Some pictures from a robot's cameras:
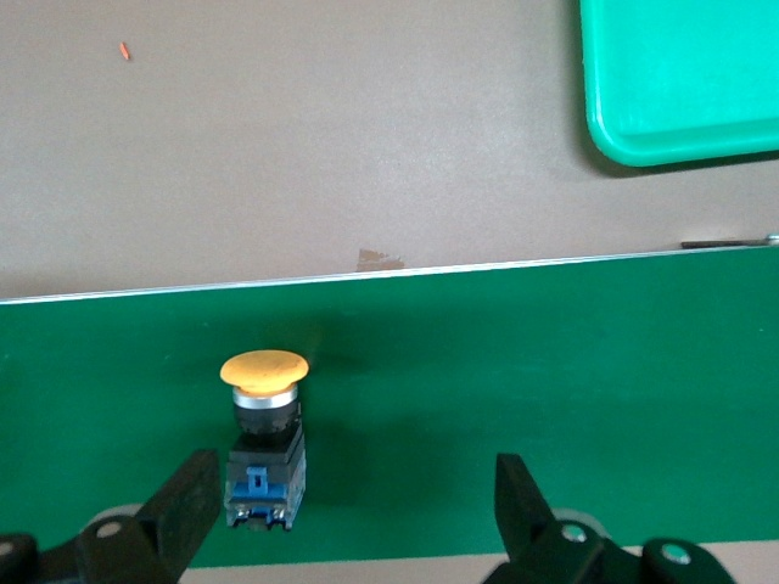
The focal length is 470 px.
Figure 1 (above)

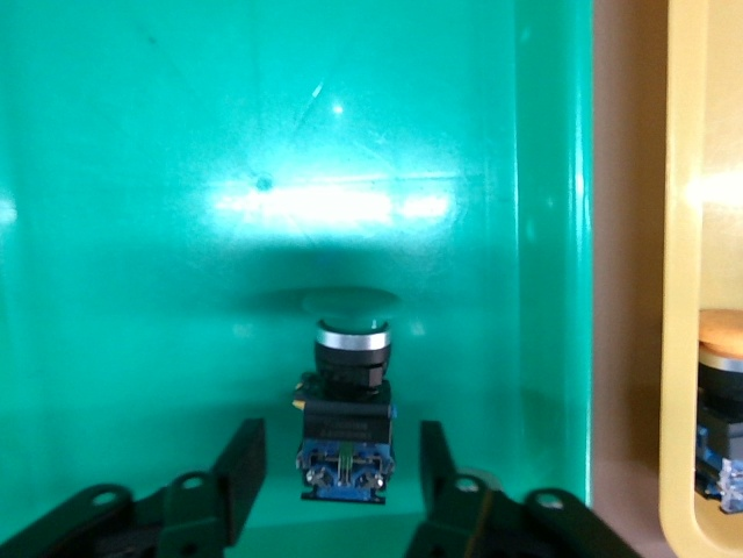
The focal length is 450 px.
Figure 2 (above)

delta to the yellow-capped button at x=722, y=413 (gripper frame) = Right by 0.156m; up by 0.002m; forward by 0.020m.
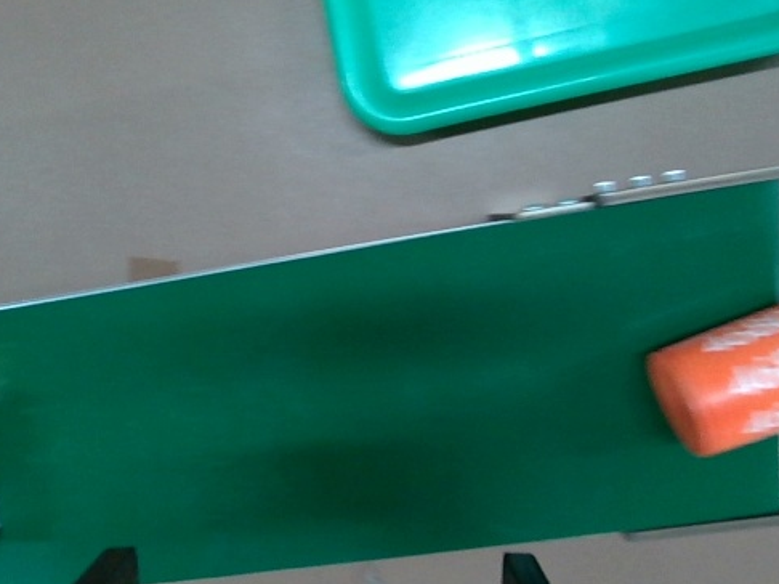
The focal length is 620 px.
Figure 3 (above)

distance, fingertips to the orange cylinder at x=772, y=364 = 0.198m.
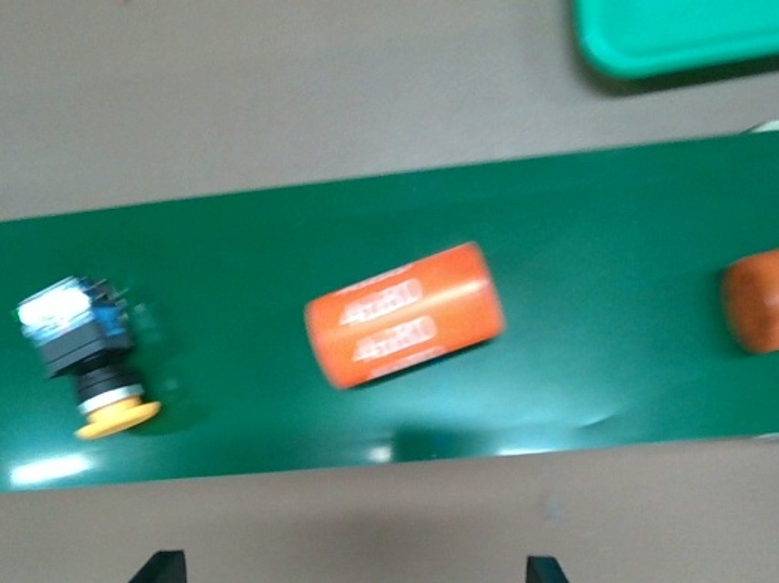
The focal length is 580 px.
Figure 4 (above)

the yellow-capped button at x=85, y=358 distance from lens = 0.276m.
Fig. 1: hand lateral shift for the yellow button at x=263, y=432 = Left by 0.045m.
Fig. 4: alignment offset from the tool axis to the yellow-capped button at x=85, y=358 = Left by 0.139m; up by 0.047m.
